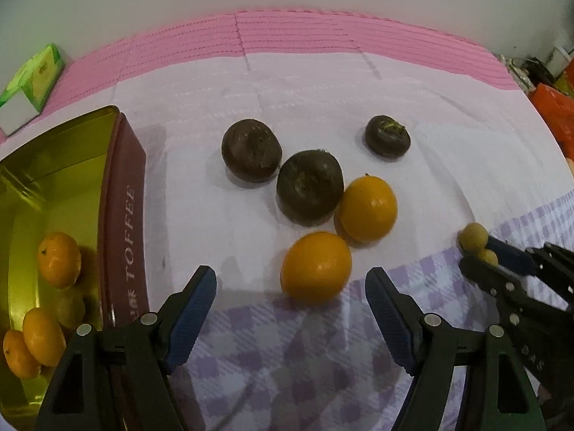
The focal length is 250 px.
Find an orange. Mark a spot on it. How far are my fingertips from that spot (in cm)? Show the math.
Where the fingertips would meet: pixel (289, 267), depth: about 13.1 cm
Orange: pixel (318, 264), depth: about 11.2 cm
Ahead = object depth - fingertip depth = 11.2 - 13.1 = -1.9 cm
Right of the fingertips: about 1.4 cm
Down from the fingertips: about -0.6 cm
Distance = sqrt(ahead^2 + right^2 + down^2) = sqrt((-1.9)^2 + 1.4^2 + (-0.6)^2) = 2.4 cm
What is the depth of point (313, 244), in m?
0.118
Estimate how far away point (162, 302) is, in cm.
12.4
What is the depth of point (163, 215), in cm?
14.8
